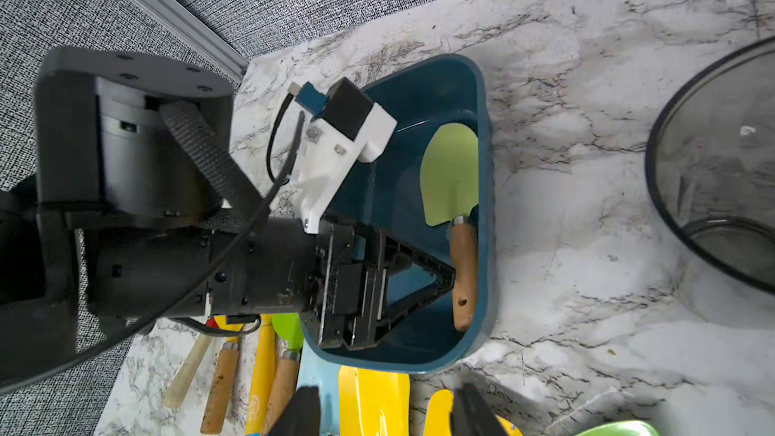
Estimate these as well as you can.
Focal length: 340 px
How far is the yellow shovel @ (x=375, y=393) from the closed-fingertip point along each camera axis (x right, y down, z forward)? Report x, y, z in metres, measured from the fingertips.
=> (-0.008, 0.090, 0.192)
